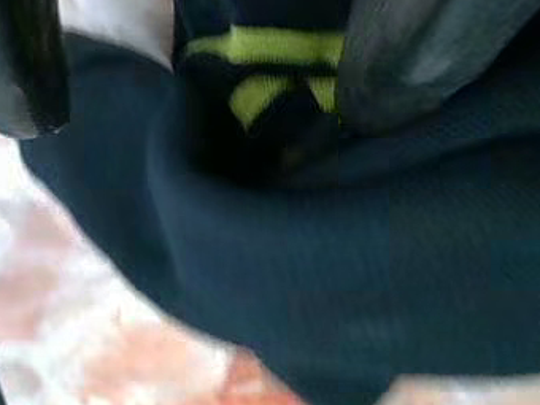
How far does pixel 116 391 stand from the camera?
385mm

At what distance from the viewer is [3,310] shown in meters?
0.320

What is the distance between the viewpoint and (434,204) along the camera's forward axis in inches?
3.43

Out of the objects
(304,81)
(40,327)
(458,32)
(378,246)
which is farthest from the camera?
(40,327)

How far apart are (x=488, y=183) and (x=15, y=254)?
24.0 cm

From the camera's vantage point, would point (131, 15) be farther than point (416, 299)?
Yes

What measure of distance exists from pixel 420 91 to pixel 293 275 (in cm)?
3.4

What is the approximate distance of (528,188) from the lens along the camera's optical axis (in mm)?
84

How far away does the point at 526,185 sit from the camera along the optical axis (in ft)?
0.275

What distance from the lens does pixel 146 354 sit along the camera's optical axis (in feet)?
1.123

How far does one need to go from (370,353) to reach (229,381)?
26.6cm

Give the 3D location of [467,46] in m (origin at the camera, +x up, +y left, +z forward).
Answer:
(0.017, -0.022, 0.073)

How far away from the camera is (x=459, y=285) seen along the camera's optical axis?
94 mm

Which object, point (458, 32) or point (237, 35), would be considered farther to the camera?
point (237, 35)

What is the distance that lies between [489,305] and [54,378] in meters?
0.342

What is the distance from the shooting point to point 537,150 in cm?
8.4

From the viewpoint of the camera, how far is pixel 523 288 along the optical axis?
0.309 ft

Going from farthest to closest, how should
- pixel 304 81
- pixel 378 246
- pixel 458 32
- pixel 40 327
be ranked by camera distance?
pixel 40 327
pixel 304 81
pixel 378 246
pixel 458 32

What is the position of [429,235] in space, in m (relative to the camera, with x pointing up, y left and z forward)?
(-0.004, -0.021, 0.089)

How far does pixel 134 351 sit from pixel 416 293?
0.271 metres

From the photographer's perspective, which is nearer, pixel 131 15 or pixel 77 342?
pixel 131 15

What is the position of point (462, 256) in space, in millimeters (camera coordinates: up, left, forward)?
(-7, -26, 89)
